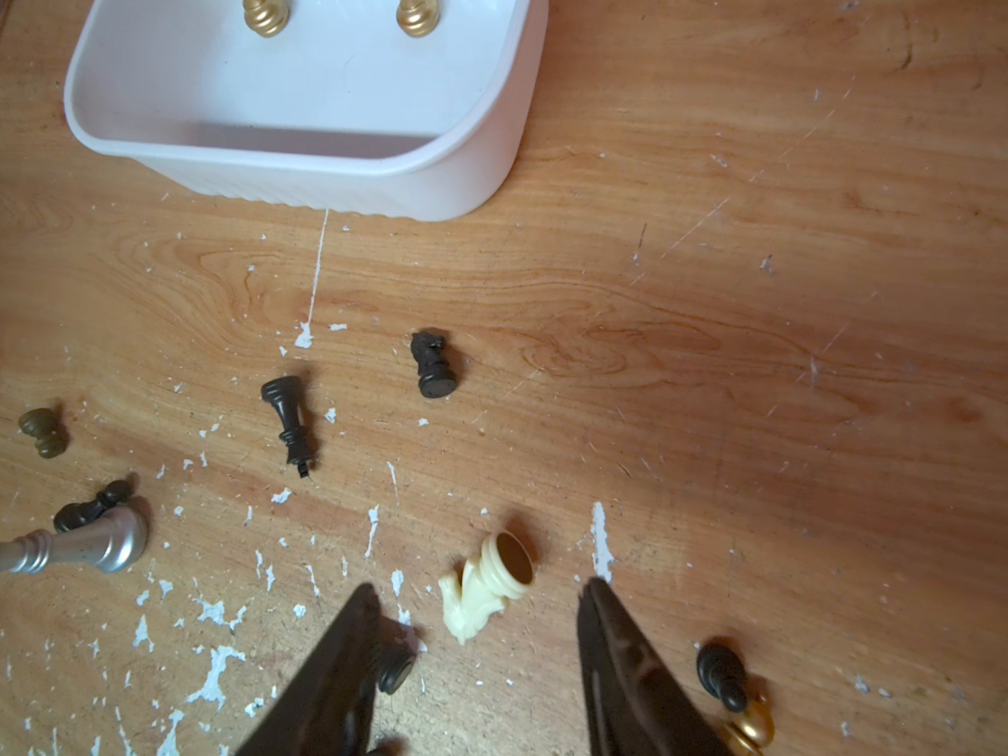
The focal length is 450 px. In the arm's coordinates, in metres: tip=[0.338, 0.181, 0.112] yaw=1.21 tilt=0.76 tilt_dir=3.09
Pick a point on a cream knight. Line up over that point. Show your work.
Cream knight: pixel (504, 564)
Spot straight below the gripper: (549, 544)
Error right in the picture ~ -0.013 m
Error up in the picture ~ -0.004 m
Picture right, in the arm's axes = (cos(yaw), sin(yaw)) = (cos(1.21), sin(1.21)) = (0.353, 0.936)
Picture up, in the arm's axes = (-sin(yaw), cos(yaw)) = (-0.936, 0.353)
Move = error right * picture right + error up * picture up = -0.013 * (0.353, 0.936) + (-0.004) * (-0.936, 0.353) = (-0.001, -0.014) m
New position = tip + move = (0.338, 0.181) + (-0.001, -0.014) = (0.337, 0.167) m
Distance to move = sqrt((-0.001)**2 + (-0.014)**2) = 0.014 m
Lined up to begin with (within 0.02 m)? 0.014 < 0.02, so yes
